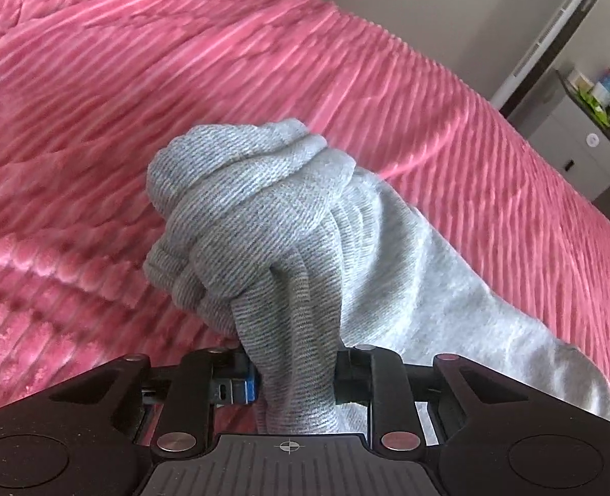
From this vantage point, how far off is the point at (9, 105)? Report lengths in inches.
Its depth is about 8.0 in.
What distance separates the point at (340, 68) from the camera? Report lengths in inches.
About 15.2 in from the camera.
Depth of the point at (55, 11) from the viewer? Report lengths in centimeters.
26.4 cm, roughly.
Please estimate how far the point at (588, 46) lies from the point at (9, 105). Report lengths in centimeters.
approx 190.0 cm
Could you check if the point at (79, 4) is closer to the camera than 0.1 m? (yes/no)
No.
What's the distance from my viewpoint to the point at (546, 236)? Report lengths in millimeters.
Somewhere near 373 mm.
